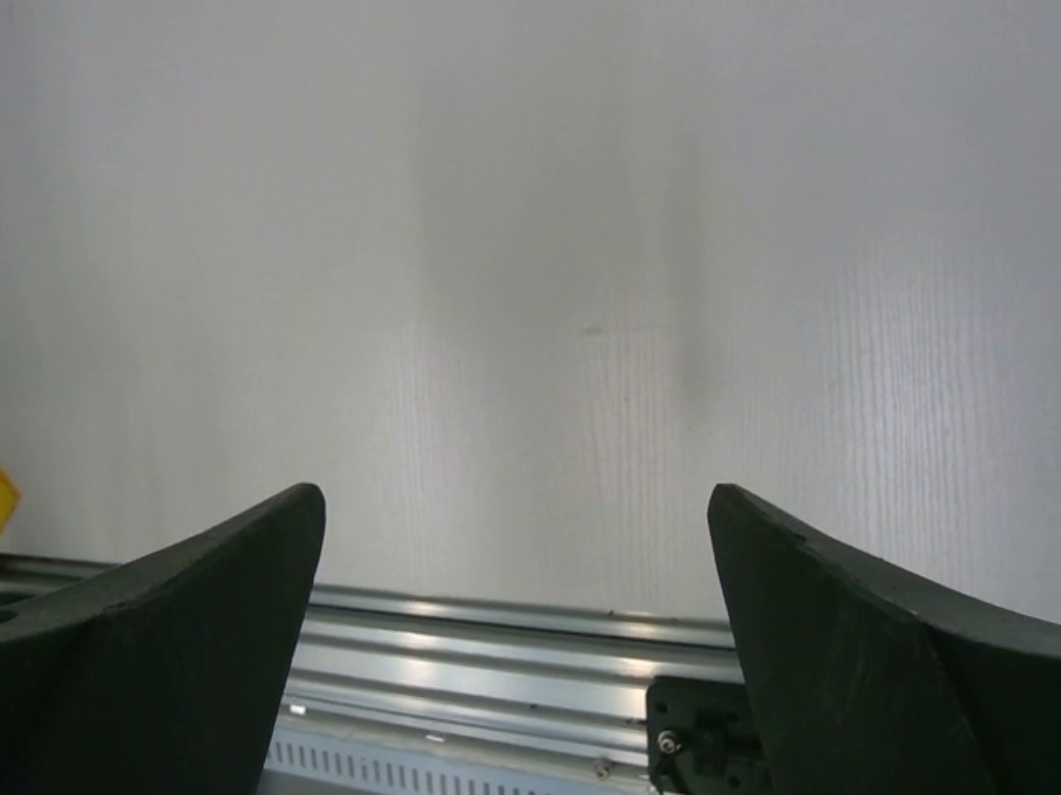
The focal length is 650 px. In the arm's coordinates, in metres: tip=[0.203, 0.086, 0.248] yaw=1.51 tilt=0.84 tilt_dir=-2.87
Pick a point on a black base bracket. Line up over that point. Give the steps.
Black base bracket: pixel (713, 746)
Spot straight below the gripper: (661, 405)
Gap right in the image ≈ 0.036 m
Gap up in the image ≈ -0.201 m
Image right, in the arm's axes = (cos(yaw), sin(yaw)) = (cos(1.51), sin(1.51)) = (0.061, 0.998)
Image up, in the arm's axes = (-sin(yaw), cos(yaw)) = (-0.998, 0.061)
Move = gap right · image right + gap up · image up = 0.036 · (0.061, 0.998) + (-0.201) · (-0.998, 0.061) = (0.203, 0.024) m
Goal = tip + move = (0.203, 0.086) + (0.203, 0.024) = (0.406, 0.110) m
Length of the move = √(0.203² + 0.024²) = 0.204 m
Lined up already (within 0.02 m)? 0.204 ≥ 0.02, so no
